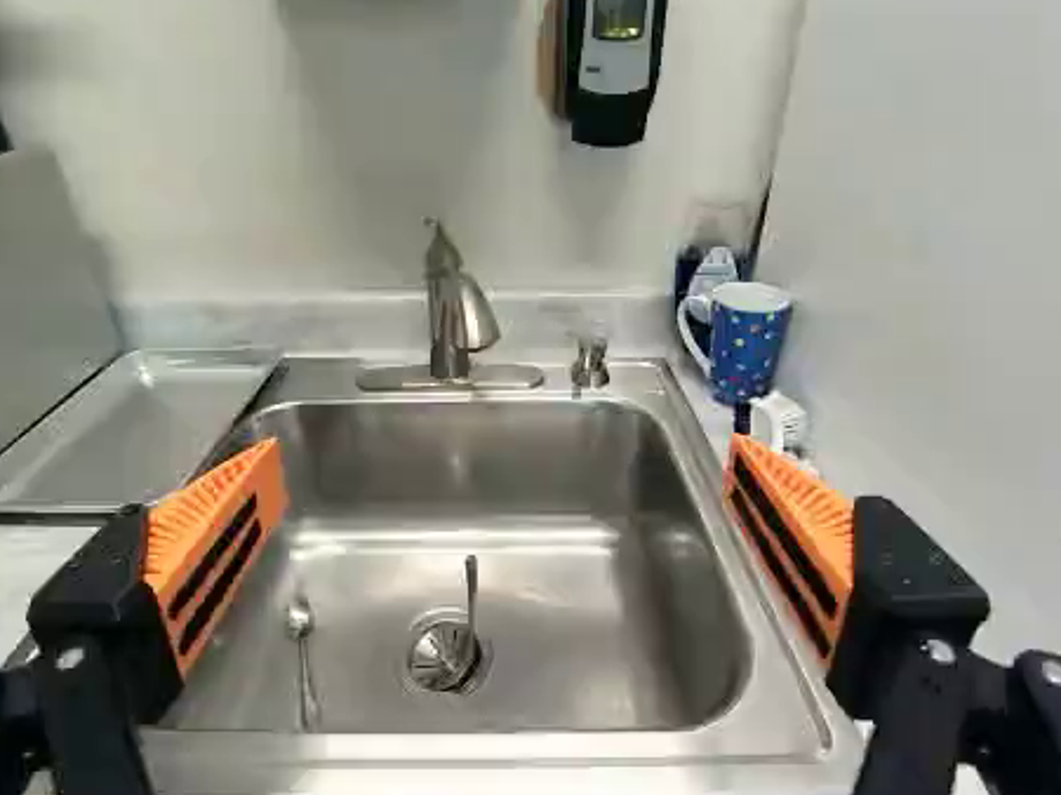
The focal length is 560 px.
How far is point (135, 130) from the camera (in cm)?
74.2
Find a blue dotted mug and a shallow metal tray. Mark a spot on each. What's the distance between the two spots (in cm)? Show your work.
Blue dotted mug: at (751, 311), depth ≈ 65.4 cm
Shallow metal tray: at (139, 429), depth ≈ 69.0 cm
Difference across the image ≈ 74.8 cm
Depth difference = 69.0 - 65.4 = 3.6 cm
Total distance = sqrt(difference across the image^2 + depth difference^2) = sqrt(74.8^2 + 3.6^2) = 74.9 cm
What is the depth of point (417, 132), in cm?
74.9
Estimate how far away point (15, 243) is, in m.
0.622
